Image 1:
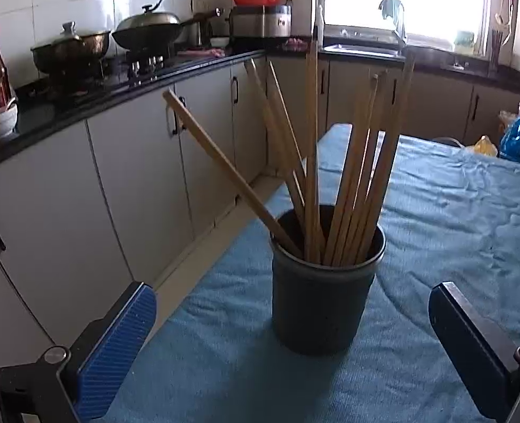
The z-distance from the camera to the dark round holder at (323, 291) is 0.20 m.
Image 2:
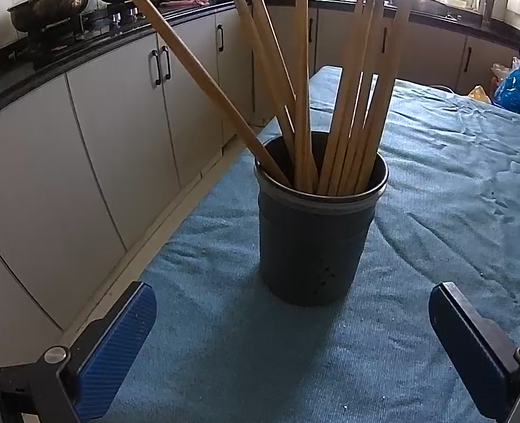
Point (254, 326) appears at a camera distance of 0.21 m.
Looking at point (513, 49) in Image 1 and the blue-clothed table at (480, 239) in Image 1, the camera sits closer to the blue-clothed table at (480, 239) in Image 1.
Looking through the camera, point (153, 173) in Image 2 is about 1.17 m away.
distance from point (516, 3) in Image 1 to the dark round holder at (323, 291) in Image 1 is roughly 2.01 m
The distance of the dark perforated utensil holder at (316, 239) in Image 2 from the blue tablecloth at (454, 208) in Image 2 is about 0.21 m.
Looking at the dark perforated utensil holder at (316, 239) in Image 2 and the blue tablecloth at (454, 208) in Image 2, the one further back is the blue tablecloth.
